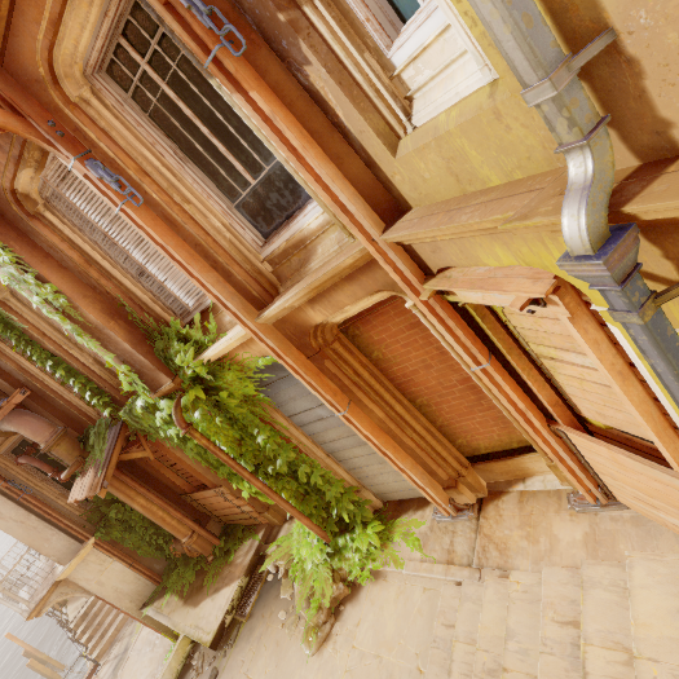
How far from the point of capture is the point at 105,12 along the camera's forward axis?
3.74 meters

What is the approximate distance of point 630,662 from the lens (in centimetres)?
354

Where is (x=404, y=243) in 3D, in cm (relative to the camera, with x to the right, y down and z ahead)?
(60, -92, 395)

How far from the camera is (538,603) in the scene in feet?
15.2

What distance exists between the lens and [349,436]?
7229 millimetres

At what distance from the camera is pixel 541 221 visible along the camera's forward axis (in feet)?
6.79

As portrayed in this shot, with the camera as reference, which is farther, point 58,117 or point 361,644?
point 361,644

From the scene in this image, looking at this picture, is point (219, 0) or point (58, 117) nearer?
point (219, 0)

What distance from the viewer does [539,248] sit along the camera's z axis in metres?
2.68

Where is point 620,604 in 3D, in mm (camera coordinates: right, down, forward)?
(2440, 2310, 3842)

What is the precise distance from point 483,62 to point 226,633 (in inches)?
423

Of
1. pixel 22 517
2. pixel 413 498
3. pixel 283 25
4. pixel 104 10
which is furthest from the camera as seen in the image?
pixel 22 517

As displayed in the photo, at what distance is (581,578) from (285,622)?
19.7ft

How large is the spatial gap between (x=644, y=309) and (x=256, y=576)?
10.00 meters

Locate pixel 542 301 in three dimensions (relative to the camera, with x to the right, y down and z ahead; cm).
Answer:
(141, -27, 298)

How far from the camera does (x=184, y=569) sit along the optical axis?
37.7 feet

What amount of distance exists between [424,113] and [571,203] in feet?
5.31

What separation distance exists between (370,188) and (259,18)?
1611 millimetres

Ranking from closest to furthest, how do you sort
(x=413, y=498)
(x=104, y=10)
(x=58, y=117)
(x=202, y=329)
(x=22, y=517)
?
(x=104, y=10) → (x=58, y=117) → (x=202, y=329) → (x=413, y=498) → (x=22, y=517)

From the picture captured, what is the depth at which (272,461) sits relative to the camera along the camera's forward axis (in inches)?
298

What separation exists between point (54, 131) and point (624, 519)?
8064 millimetres

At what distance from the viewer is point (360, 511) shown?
7.92 meters

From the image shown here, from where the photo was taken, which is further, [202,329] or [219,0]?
[202,329]
